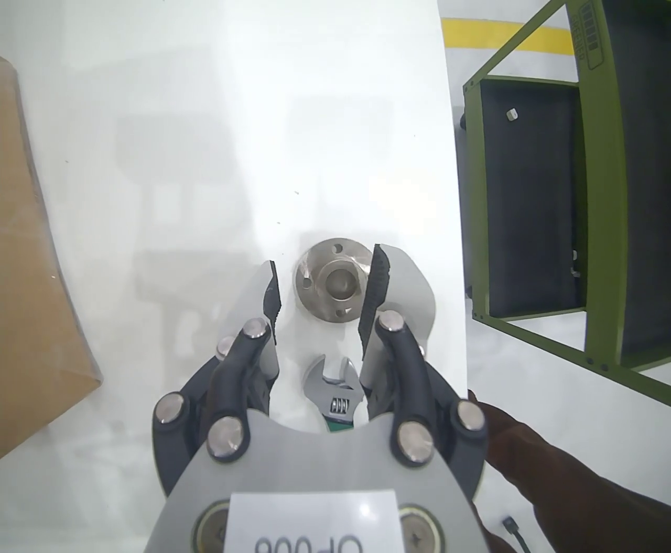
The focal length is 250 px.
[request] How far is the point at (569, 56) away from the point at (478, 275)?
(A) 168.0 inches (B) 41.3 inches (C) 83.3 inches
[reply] B
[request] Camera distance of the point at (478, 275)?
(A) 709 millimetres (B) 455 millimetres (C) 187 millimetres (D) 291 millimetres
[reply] A
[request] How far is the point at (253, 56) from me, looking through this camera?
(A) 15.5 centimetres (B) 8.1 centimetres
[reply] A
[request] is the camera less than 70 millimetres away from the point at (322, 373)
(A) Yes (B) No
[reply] B
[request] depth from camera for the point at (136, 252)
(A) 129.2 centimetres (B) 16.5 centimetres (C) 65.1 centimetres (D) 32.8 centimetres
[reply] B
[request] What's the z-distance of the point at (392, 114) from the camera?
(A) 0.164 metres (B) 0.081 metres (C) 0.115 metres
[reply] A
